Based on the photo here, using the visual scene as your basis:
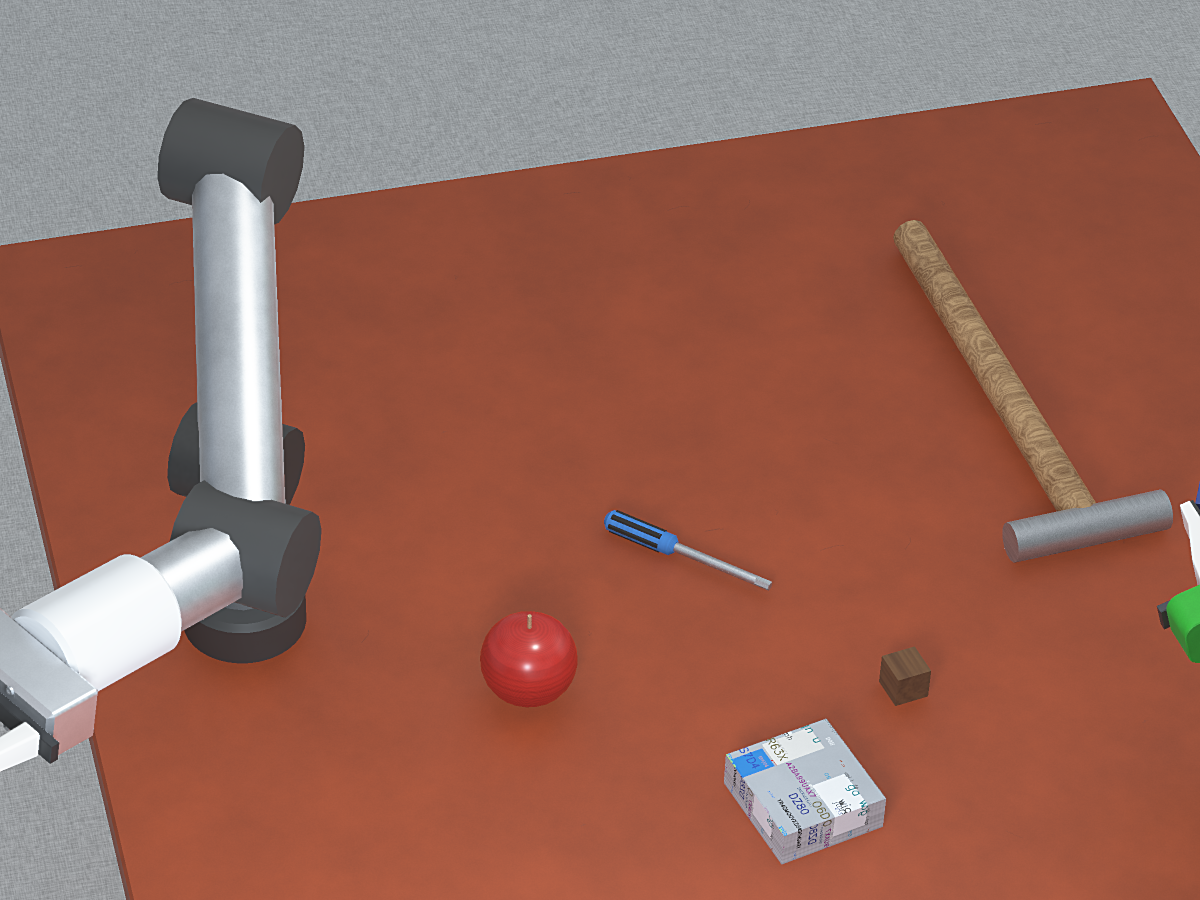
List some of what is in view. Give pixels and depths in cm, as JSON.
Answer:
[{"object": "screwdriver", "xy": [671, 545], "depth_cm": 243.8}, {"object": "block", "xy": [905, 676], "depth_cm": 234.0}]

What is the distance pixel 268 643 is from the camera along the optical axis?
2353 mm

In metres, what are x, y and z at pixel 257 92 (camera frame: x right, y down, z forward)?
(-0.392, -0.409, 4.289)

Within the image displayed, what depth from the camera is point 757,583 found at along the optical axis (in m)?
2.42

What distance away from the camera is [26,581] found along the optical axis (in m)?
3.69

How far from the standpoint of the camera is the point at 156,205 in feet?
13.56

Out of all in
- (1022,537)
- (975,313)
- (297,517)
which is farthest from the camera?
(975,313)

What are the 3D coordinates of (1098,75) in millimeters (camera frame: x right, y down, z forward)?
(579, -435, 4357)

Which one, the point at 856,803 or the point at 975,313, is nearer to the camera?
the point at 856,803

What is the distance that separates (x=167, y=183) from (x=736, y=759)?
0.49 meters

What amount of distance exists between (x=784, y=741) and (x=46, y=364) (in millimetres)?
613

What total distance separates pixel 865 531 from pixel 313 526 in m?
0.54

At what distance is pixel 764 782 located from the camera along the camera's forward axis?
2.27m

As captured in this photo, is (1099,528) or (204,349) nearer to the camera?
(204,349)

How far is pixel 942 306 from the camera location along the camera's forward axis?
2.61 metres

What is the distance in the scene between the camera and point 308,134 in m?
4.23

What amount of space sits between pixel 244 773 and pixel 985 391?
1.961ft

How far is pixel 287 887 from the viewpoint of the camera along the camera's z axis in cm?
222.9
